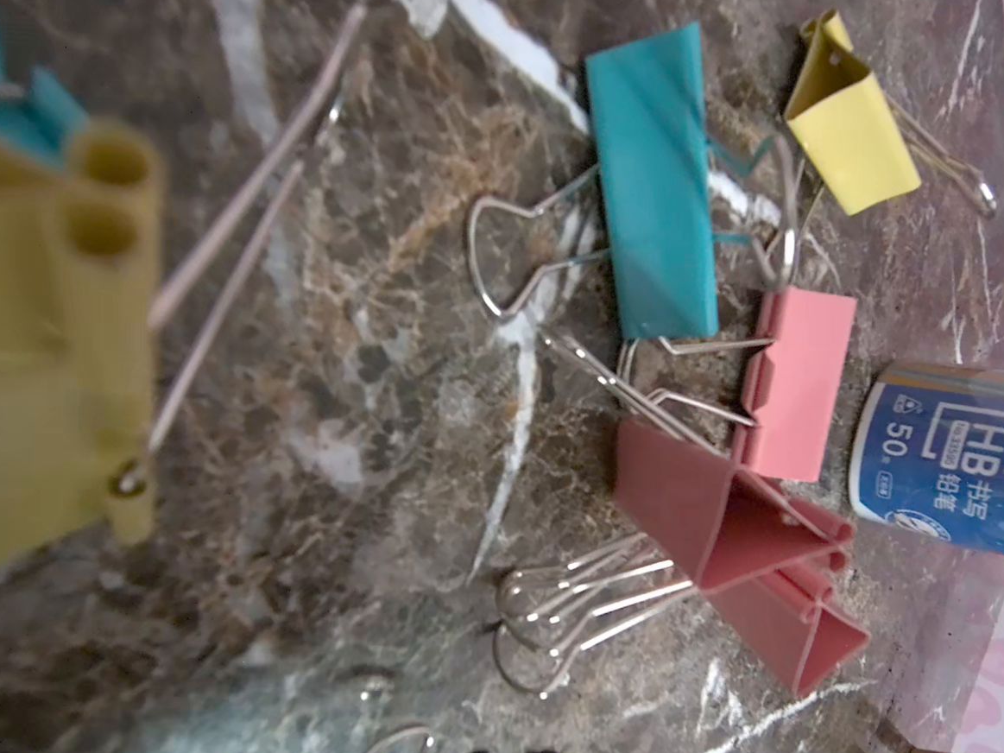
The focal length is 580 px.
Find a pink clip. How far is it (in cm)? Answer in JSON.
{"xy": [794, 373], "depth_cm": 16.4}
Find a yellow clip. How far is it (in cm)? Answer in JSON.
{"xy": [840, 117], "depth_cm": 14.8}
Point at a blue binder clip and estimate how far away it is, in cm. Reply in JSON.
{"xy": [656, 146], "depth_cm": 10.5}
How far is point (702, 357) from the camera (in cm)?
15.7
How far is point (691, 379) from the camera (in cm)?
15.6
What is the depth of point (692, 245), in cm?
11.1
